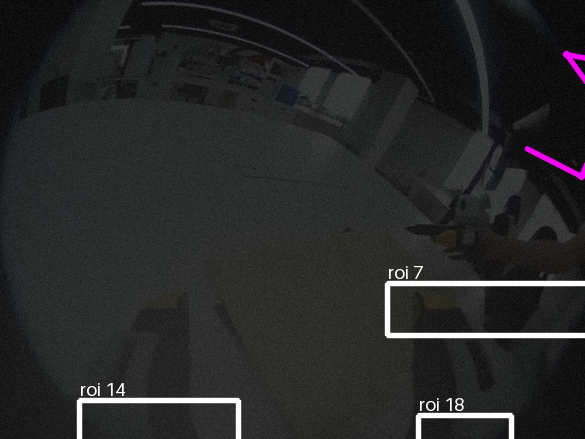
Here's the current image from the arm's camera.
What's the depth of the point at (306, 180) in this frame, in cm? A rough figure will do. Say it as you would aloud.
Forty-three centimetres
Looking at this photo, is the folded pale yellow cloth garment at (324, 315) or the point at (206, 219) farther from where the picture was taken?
The point at (206, 219)
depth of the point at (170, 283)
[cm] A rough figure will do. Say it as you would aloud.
Fourteen centimetres
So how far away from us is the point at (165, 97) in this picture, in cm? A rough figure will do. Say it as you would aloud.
One hundred thirty-seven centimetres
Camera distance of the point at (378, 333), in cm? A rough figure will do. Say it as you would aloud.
Eighteen centimetres
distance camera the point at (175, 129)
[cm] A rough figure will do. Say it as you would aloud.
Thirty-eight centimetres
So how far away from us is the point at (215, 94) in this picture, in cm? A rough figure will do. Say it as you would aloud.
Three hundred fifty-eight centimetres
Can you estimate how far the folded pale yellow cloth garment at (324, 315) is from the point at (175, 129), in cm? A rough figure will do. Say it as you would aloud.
Fifty-two centimetres
